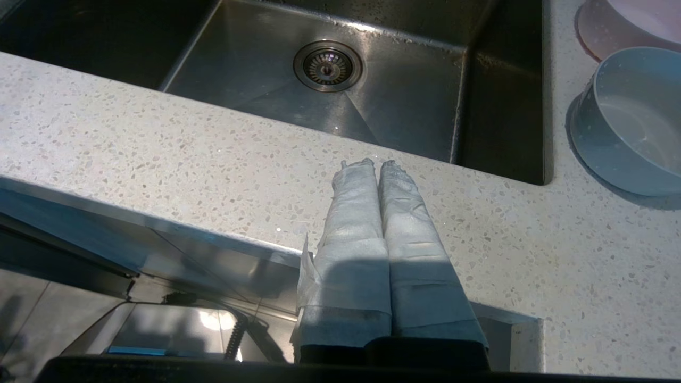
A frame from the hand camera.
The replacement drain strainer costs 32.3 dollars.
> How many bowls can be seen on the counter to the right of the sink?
Two
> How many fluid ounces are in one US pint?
16 fluid ounces
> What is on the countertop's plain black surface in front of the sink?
The countertop is speckled off-white, not black.
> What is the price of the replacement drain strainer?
The replacement drain strainer costs 32.3 dollars.
> Estimate the distance between the camera and the pale deep bowl at pixel x=632, y=122. Round it.
Approx. 0.30 m
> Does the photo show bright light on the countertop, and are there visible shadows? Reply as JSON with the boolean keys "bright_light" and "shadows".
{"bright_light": true, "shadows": true}
> Camera distance of the point at x=118, y=206? Round it.
Approx. 0.24 m
> please estimate depth for the spot at pixel x=632, y=23
Round it.
Approx. 0.29 m
